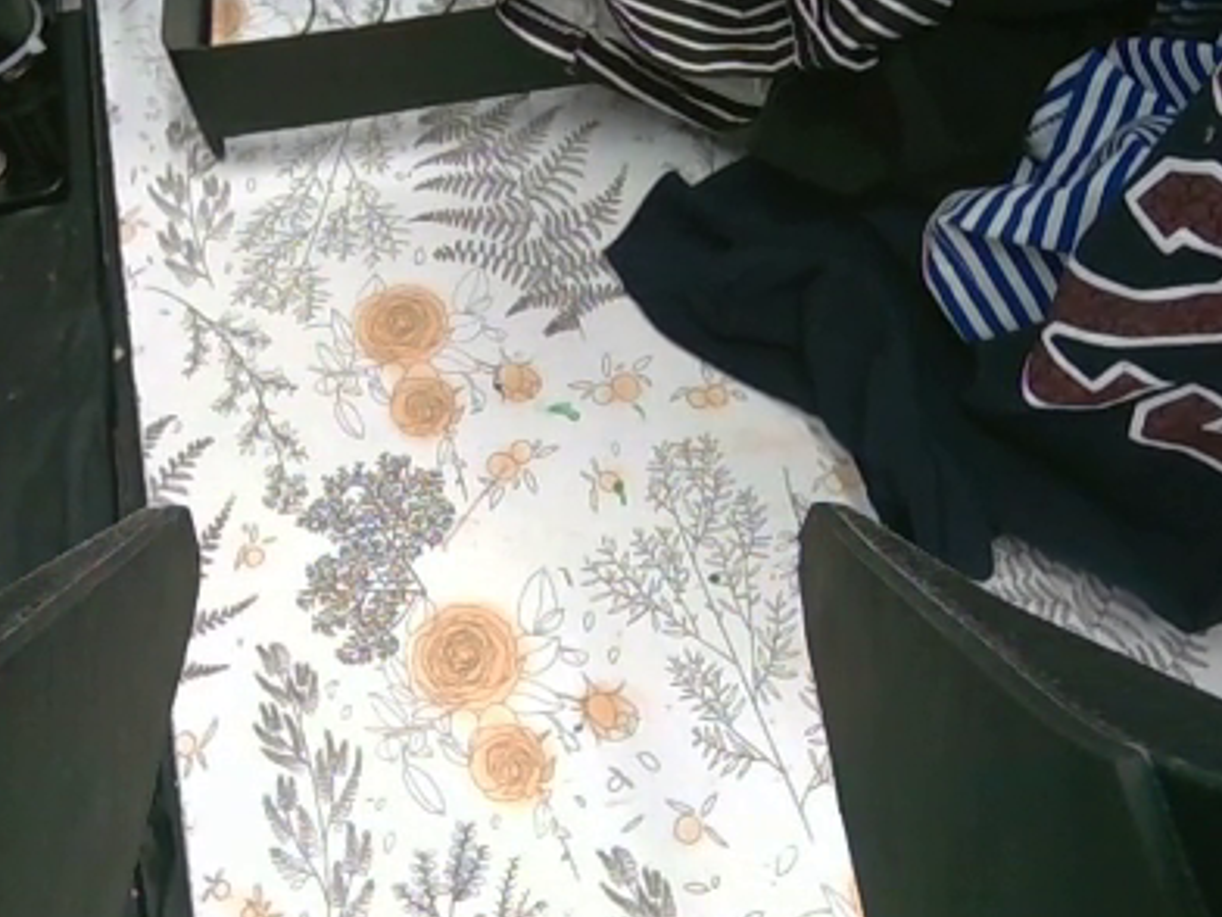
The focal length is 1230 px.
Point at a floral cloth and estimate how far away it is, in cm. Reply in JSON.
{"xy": [515, 831], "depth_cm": 41.5}
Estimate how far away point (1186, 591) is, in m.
0.411
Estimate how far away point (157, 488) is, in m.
0.485
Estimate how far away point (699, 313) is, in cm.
50.7
